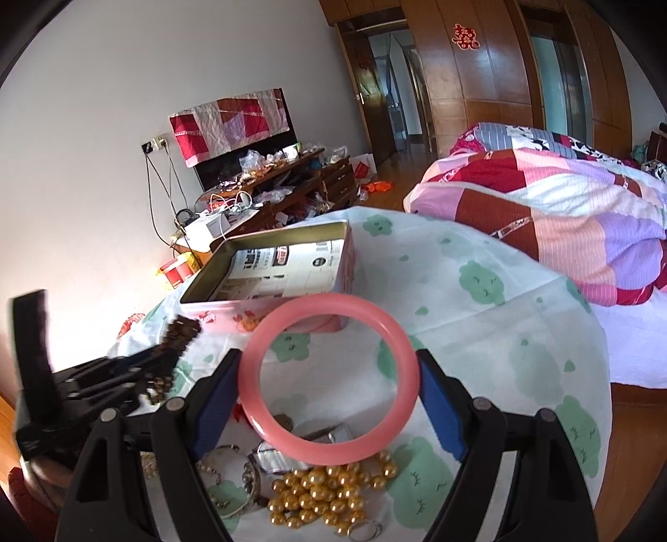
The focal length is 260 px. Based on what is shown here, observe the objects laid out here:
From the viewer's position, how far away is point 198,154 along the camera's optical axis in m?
1.196

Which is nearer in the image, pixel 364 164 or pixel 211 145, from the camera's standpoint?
pixel 211 145

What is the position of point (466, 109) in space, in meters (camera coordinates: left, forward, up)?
(-1.519, 1.951, 1.888)

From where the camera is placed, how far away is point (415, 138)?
362.2 centimetres

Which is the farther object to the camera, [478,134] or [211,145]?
[211,145]

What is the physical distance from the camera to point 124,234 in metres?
1.105

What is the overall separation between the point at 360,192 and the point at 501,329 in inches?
84.96

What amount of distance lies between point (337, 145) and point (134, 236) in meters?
2.103

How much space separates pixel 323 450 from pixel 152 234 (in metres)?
1.590

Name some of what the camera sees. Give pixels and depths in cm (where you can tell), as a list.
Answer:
- pink bangle (329, 380)
- silver bangle (246, 488)
- round table (492, 334): 18.3 cm
- gold bead strand (329, 496)
- small ring (367, 532)
- open pink tin (275, 288): 32.7 cm

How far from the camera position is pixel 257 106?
56.07 inches

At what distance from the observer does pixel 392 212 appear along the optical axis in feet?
1.314

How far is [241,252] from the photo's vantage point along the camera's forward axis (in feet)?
1.293

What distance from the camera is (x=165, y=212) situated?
4.203ft

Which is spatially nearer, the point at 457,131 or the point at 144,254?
the point at 144,254

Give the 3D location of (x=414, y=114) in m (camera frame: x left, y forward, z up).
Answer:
(-1.461, 3.335, 2.782)

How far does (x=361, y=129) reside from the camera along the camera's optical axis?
106.18 inches

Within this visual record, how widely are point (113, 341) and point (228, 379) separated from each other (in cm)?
164.7
